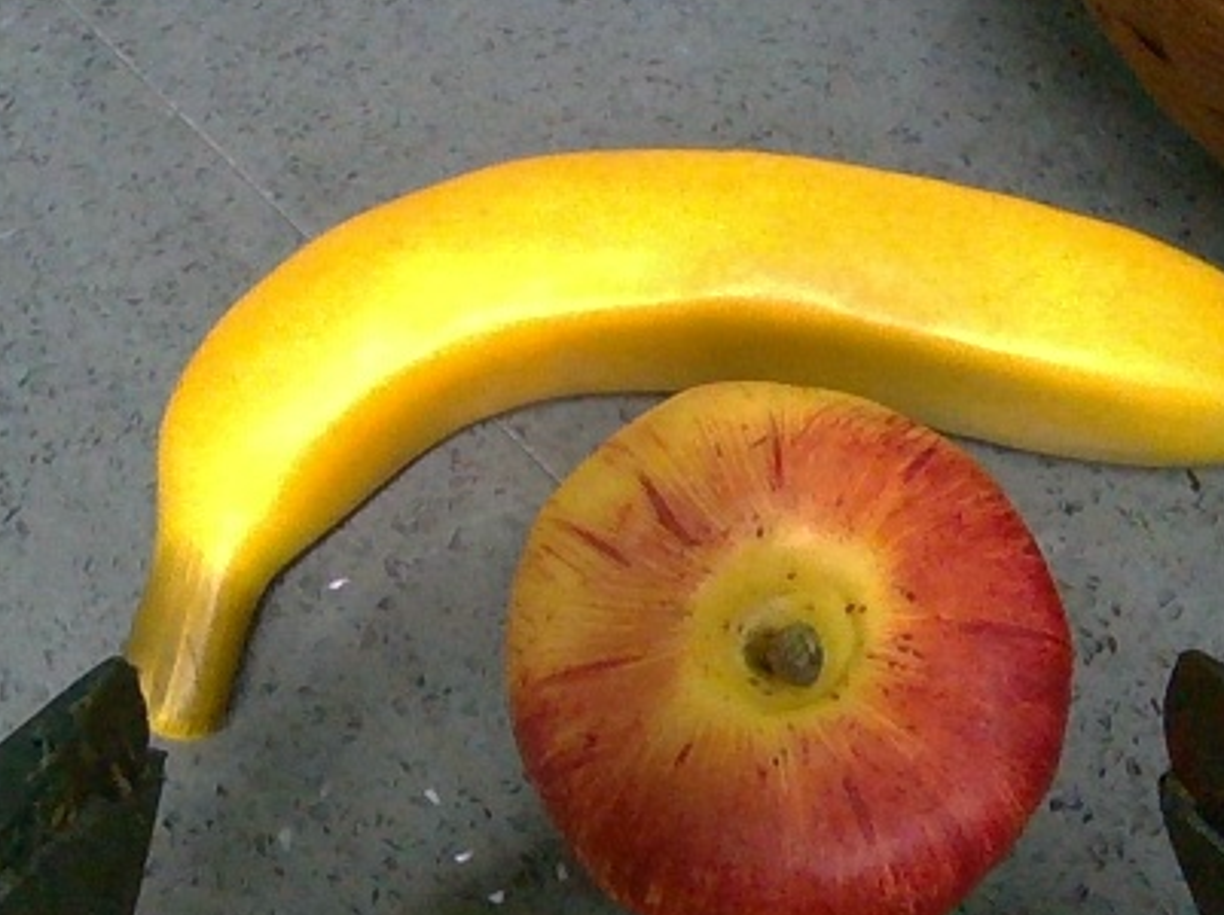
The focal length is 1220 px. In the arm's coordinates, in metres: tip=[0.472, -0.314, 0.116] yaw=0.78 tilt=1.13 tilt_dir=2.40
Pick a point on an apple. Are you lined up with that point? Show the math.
Apple: at (792, 663)
Where the gripper would land, going straight down: (628, 793)
Gap right in the image ~ 0.018 m
Gap up in the image ~ 0.012 m
Image right, in the arm's axes = (cos(yaw), sin(yaw)) = (cos(0.78), sin(0.78)) = (0.711, 0.703)
Image up, in the arm's axes = (-sin(yaw), cos(yaw)) = (-0.703, 0.711)
Move = gap right * image right + gap up * image up = 0.018 * (0.711, 0.703) + 0.012 * (-0.703, 0.711) = (0.004, 0.021) m
New position = tip + move = (0.472, -0.314) + (0.004, 0.021) = (0.476, -0.293) m
Length of the move = sqrt(0.004**2 + 0.021**2) = 0.021 m
Lined up (within 0.02 m)? 0.021 >= 0.02, so no
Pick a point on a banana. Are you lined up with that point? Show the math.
Banana: at (737, 291)
Where the gripper would land, going straight down: (628, 793)
Gap right in the image ~ 0.019 m
Gap up in the image ~ 0.081 m
Image right, in the arm's axes = (cos(yaw), sin(yaw)) = (cos(0.78), sin(0.78)) = (0.711, 0.703)
Image up, in the arm's axes = (-sin(yaw), cos(yaw)) = (-0.703, 0.711)
Move = gap right * image right + gap up * image up = 0.019 * (0.711, 0.703) + 0.081 * (-0.703, 0.711) = (-0.043, 0.071) m
New position = tip + move = (0.472, -0.314) + (-0.043, 0.071) = (0.429, -0.243) m
Length of the move = sqrt((-0.043)**2 + 0.071**2) = 0.083 m
Lined up (within 0.02 m)? 0.083 >= 0.02, so no
